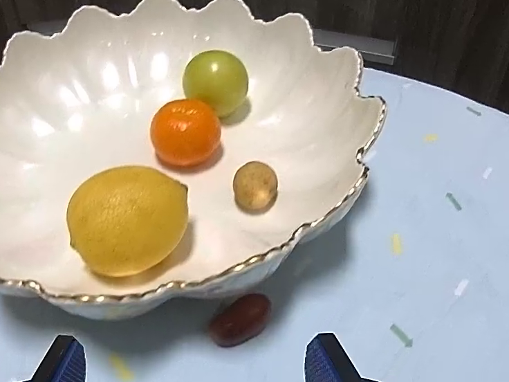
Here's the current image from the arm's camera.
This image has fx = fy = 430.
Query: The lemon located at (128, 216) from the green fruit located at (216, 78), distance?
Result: 13.7 cm
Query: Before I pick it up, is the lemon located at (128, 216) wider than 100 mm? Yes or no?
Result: no
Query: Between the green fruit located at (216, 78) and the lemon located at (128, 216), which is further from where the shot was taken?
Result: the green fruit
